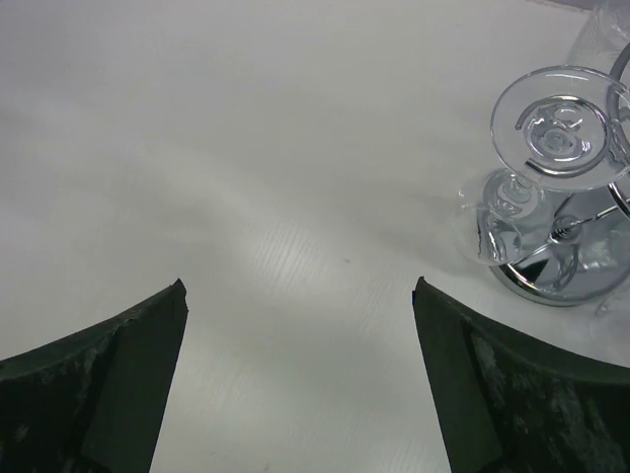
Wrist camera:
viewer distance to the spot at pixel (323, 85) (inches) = 19.8
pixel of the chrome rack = (556, 283)
